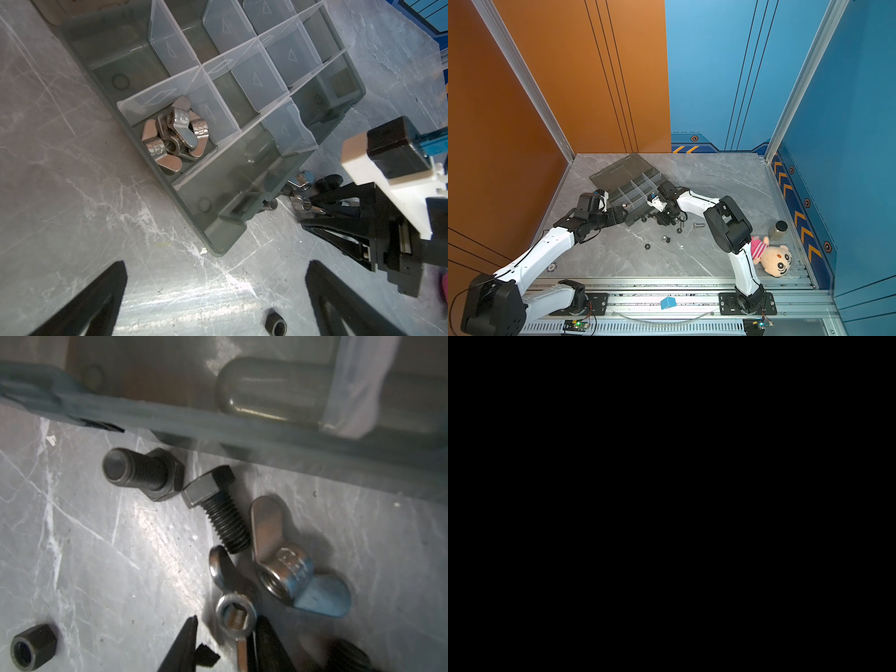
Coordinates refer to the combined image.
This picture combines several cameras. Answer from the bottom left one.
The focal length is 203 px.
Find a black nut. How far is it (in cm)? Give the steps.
Position in the image: (34, 646)
Endpoints: (25, 630), (43, 663)
Size in pixels = sqrt((43 - 25)^2 + (663 - 630)^2) = 38 px
Physical size: about 2.2 cm
Depth = focal length * physical size / size in pixels = 203 * 2.2 / 38 = 11.8 cm
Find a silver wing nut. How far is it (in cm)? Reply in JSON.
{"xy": [236, 618], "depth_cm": 8.5}
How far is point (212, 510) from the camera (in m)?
0.085
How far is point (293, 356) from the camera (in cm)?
8.7
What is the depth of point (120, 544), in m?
0.114
